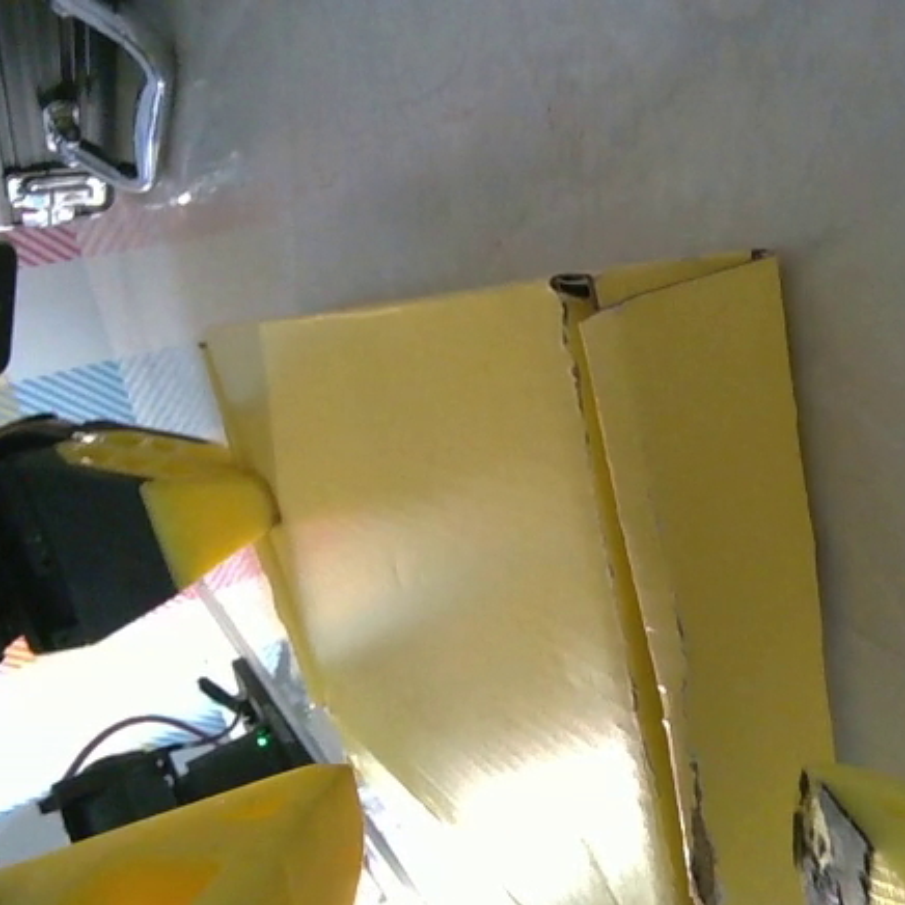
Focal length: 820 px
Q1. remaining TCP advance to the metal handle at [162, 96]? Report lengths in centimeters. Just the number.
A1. 24.6

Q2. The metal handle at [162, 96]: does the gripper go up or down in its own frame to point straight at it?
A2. up

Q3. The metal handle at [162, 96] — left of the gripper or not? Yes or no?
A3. yes

